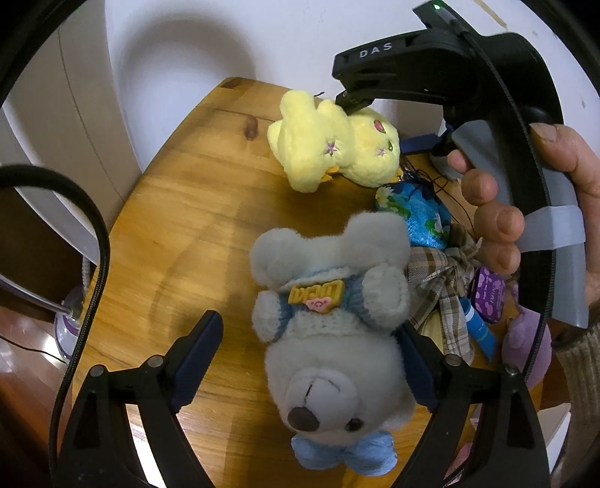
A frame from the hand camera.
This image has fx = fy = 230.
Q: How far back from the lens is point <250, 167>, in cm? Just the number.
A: 18.0
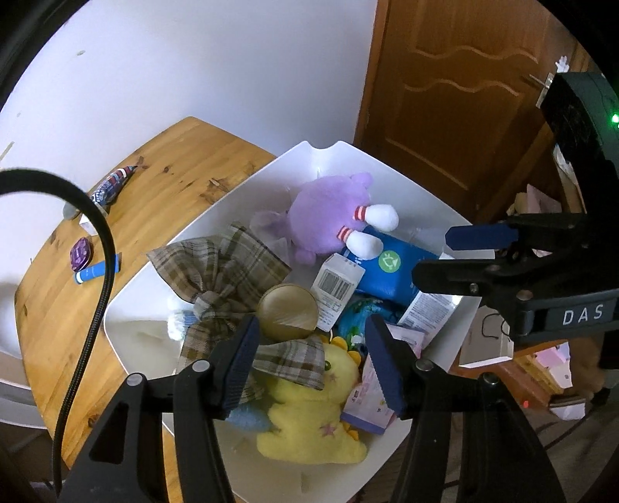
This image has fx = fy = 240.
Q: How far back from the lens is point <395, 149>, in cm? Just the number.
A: 114.8
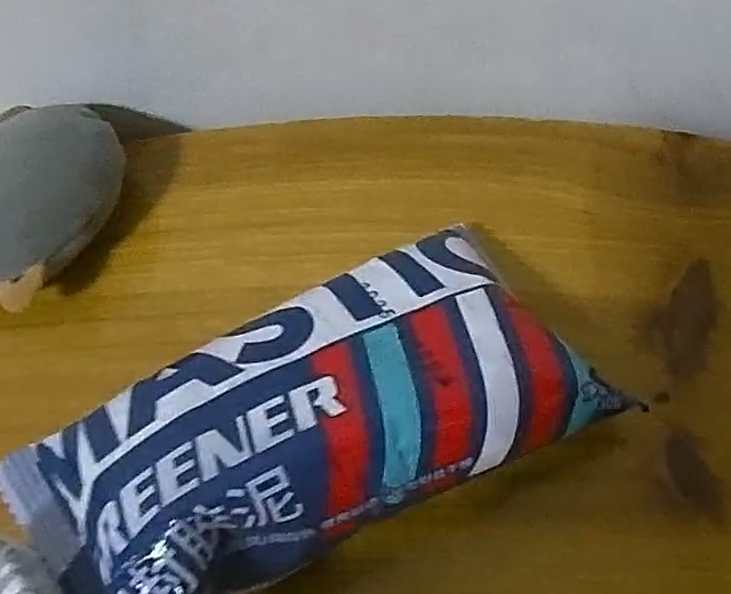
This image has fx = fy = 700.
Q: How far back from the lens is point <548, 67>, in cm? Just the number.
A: 20.0
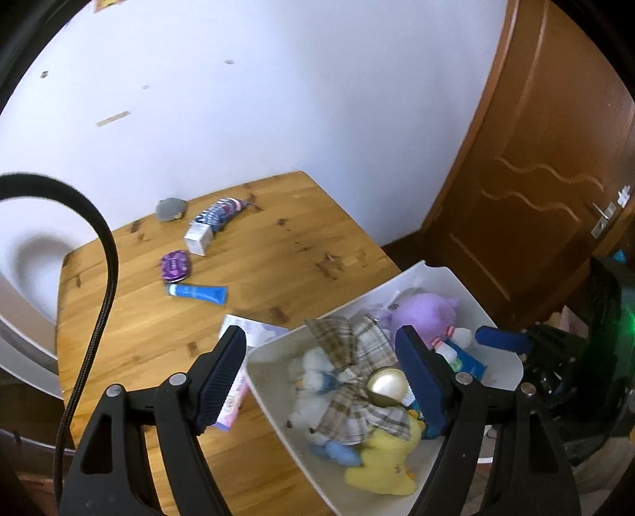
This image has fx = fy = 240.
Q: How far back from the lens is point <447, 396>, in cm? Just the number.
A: 6.4
